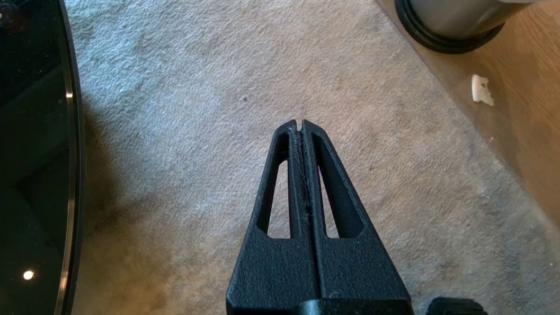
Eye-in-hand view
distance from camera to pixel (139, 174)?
approximately 647 millimeters

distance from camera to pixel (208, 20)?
approximately 677 millimeters

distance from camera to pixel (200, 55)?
approximately 670 millimeters

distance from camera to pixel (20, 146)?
approximately 228 millimeters

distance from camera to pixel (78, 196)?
approximately 230 millimeters

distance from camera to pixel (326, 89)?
approximately 681 millimeters

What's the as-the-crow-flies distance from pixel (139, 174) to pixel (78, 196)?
approximately 437 millimeters

